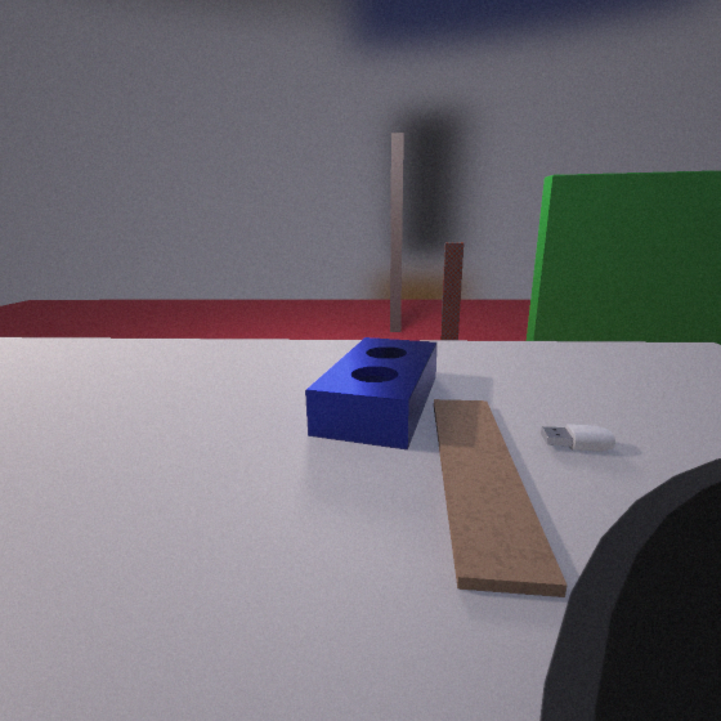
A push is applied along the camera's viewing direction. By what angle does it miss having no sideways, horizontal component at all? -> 72 degrees
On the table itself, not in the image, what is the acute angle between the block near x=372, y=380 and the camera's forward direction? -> 17 degrees
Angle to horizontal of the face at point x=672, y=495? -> 0 degrees
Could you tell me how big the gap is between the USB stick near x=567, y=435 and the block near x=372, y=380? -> 65 millimetres
